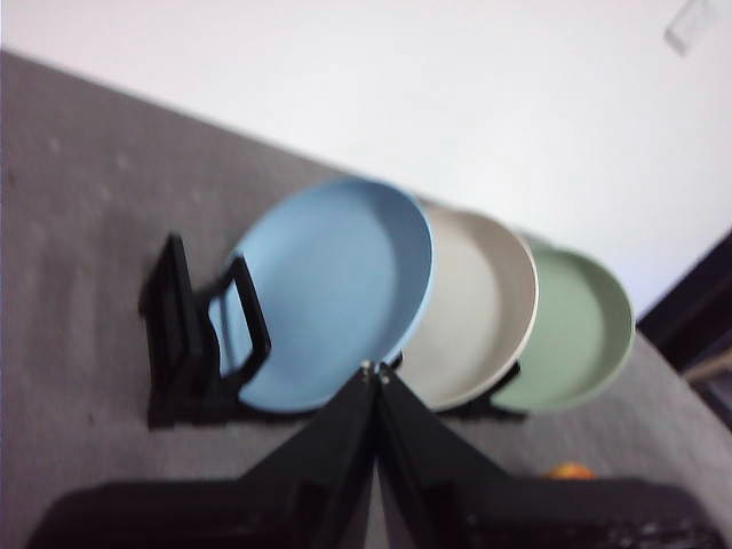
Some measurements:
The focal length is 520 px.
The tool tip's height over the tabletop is 23 centimetres.
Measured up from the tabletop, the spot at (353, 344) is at 9 centimetres.
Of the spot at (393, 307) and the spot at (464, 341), the spot at (464, 341) is lower.
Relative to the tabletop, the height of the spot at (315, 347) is 6 centimetres.
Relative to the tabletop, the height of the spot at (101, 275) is 0 centimetres.
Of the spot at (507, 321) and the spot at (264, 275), the spot at (507, 321) is higher.
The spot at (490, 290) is 14 centimetres above the tabletop.
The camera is 31 centimetres above the tabletop.
